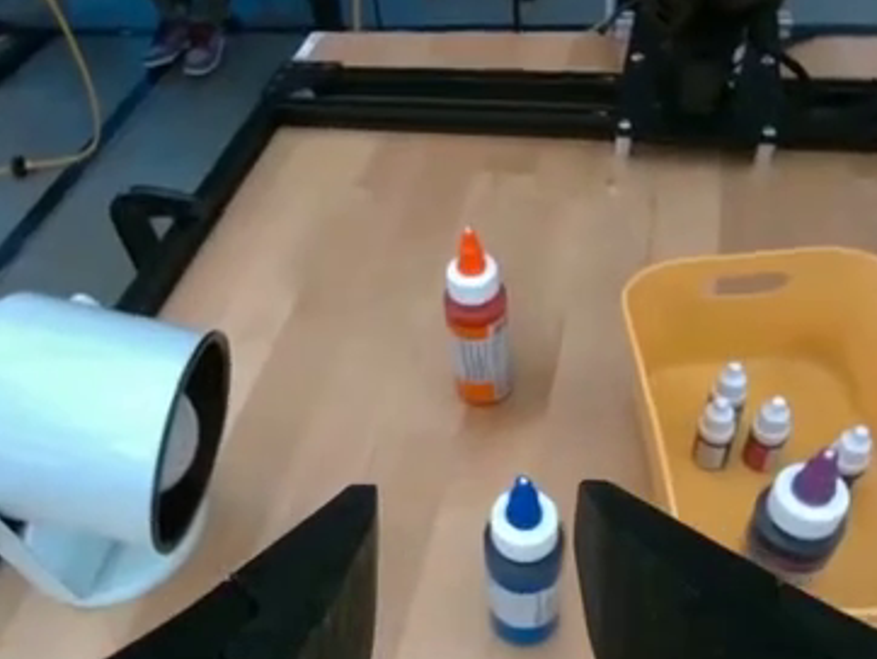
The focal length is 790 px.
* **the orange-tipped bottle at (476, 323) distance along gripper axis:** 12.4 in
* **gripper-frame offset to the blue-capped bottle at (522, 563):** 1.3 in to the right, 4.8 in down, 7.0 in forward
